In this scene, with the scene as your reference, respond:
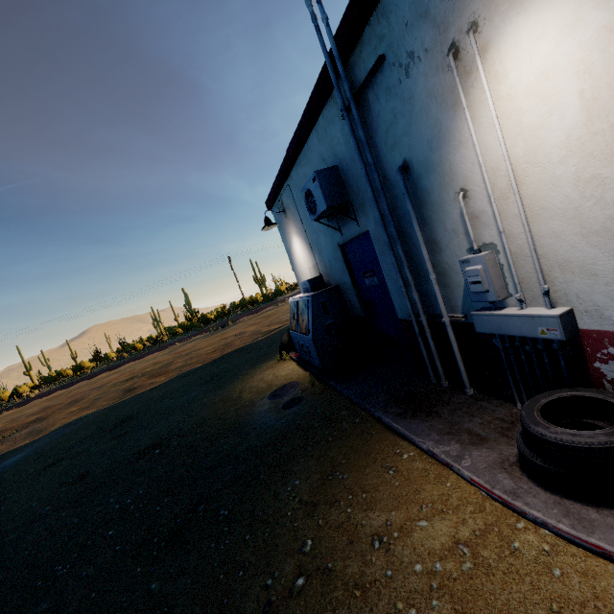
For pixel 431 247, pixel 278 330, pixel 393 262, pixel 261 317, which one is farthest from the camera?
pixel 261 317

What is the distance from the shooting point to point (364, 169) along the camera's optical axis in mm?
3760

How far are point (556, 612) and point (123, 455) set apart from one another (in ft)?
24.1

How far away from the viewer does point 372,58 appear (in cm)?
313

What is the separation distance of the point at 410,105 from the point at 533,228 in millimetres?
1640

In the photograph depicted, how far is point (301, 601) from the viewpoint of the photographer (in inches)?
80.6

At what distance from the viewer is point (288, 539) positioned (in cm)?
257

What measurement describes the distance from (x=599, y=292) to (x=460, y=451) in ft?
5.25

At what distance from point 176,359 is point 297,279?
14173 mm

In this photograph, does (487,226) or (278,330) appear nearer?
(487,226)

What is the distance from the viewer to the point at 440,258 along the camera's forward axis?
327 cm

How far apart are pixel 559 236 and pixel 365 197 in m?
2.47

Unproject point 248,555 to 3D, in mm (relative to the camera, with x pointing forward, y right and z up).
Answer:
(2594, -490, -2103)

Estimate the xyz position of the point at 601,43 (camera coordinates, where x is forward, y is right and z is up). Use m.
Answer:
(1.62, 1.55, 1.39)

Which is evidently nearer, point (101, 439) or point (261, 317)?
point (101, 439)

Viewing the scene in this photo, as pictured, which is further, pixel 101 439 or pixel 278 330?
pixel 278 330

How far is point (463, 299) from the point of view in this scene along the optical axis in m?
3.18

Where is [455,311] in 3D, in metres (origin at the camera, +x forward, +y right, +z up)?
(3.36, 1.62, -0.05)

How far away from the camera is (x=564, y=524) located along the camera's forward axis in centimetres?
179

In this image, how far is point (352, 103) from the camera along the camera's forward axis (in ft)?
11.5

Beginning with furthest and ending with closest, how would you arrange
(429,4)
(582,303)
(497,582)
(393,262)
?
(393,262), (429,4), (582,303), (497,582)

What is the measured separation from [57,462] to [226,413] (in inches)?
214

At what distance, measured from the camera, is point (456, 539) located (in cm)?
199
